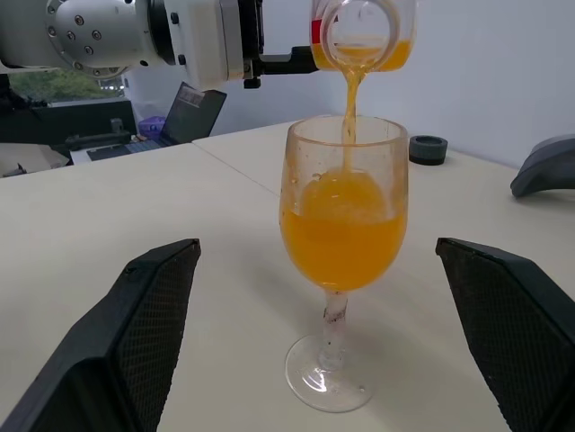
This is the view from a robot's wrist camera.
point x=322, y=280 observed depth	18.9 cm
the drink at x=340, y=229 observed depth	16.9 cm
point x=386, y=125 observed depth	18.4 cm
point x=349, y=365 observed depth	25.7 cm
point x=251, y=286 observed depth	33.4 cm
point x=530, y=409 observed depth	6.5 cm
